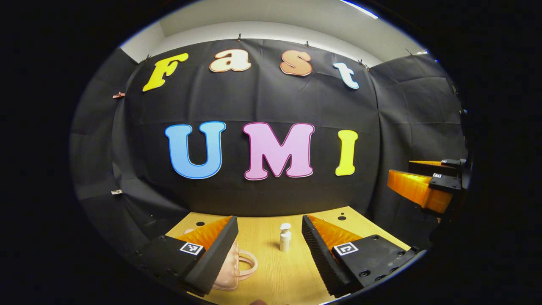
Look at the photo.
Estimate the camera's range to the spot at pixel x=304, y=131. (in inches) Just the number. 27.5
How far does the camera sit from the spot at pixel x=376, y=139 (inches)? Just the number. 30.6
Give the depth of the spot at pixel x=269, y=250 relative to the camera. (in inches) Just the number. 18.7
